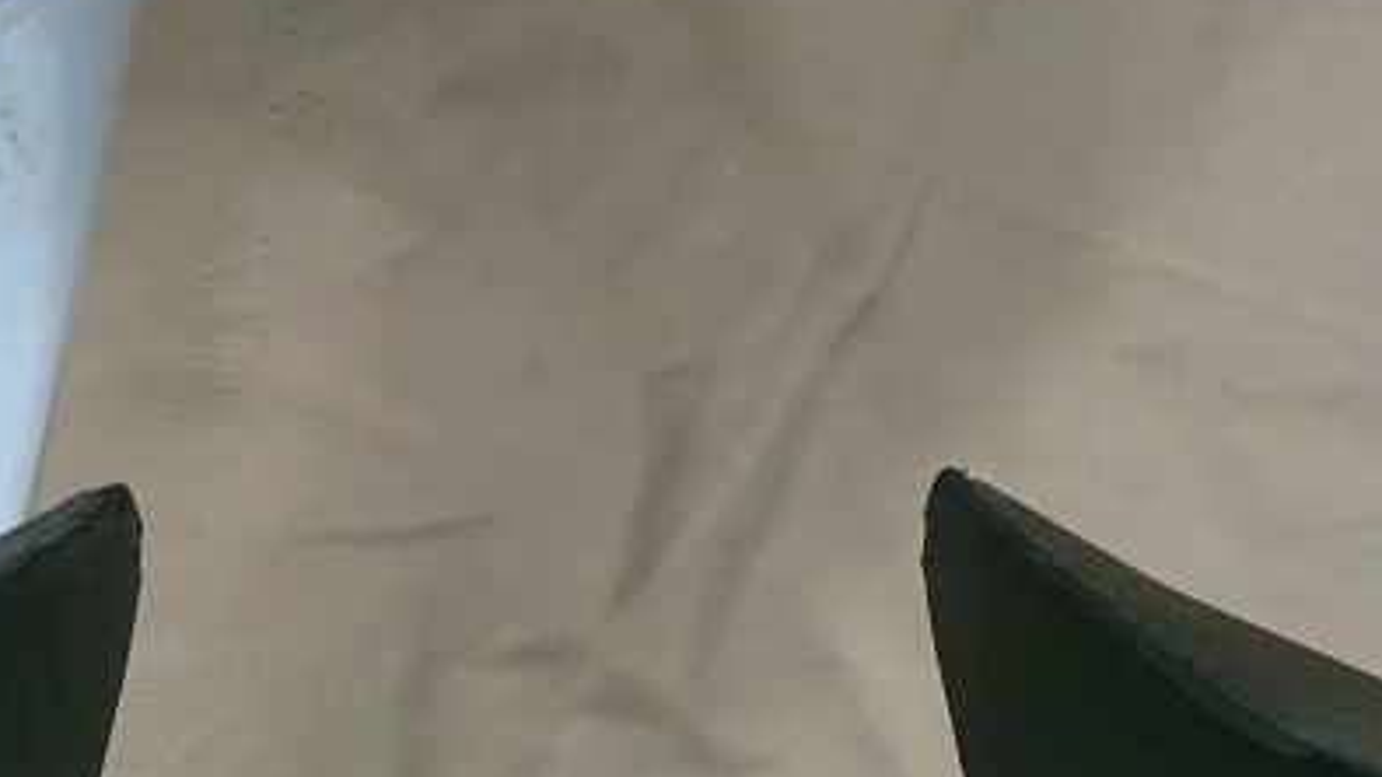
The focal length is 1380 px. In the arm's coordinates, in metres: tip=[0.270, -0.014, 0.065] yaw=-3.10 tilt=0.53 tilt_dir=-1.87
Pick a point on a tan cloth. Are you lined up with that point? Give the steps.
Tan cloth: at (813, 1)
Going straight down, the gripper lands at: (457, 334)
Error right in the image ≈ 0.050 m
Error up in the image ≈ 0.046 m
Image right, in the arm's axes = (cos(yaw), sin(yaw)) = (cos(-3.10), sin(-3.10)) = (-0.999, -0.042)
Image up, in the arm's axes = (-sin(yaw), cos(yaw)) = (0.042, -0.999)
Move = error right × image right + error up × image up = 0.050 × (-0.999, -0.042) + 0.046 × (0.042, -0.999) = (-0.048, -0.048) m
New position = tip + move = (0.270, -0.014) + (-0.048, -0.048) = (0.222, -0.062) m
Distance to move = √((-0.048)² + (-0.048)²) = 0.068 m
Lined up (within 0.02 m)? 0.068 ≥ 0.02, so no
